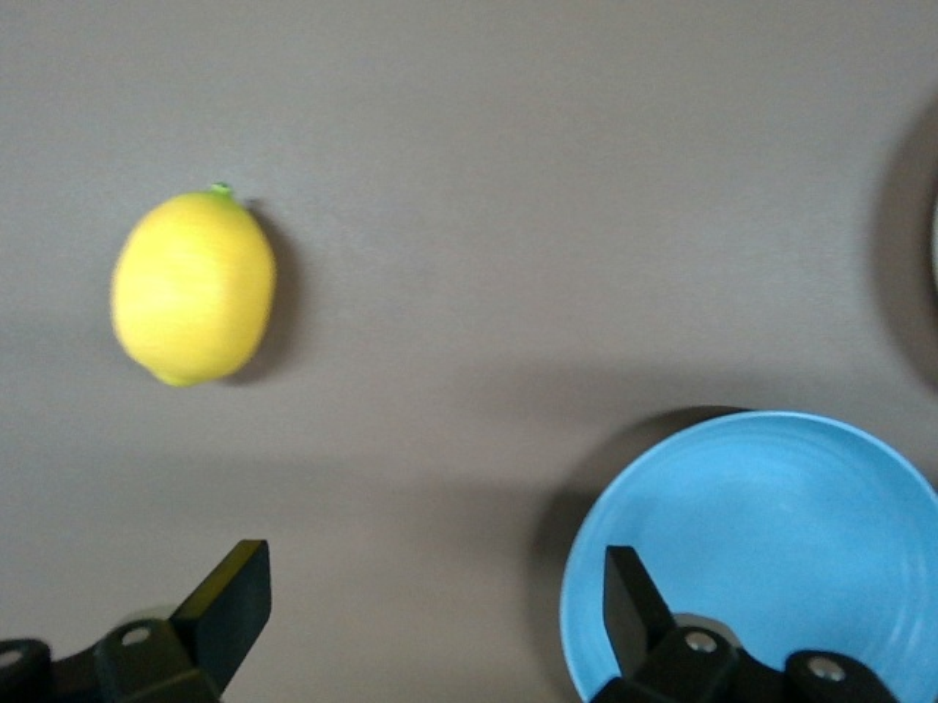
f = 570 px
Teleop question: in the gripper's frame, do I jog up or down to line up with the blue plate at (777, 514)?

down

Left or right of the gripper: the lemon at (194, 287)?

left

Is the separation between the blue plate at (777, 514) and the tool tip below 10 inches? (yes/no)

yes

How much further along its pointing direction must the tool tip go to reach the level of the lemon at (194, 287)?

roughly 6.7 centimeters

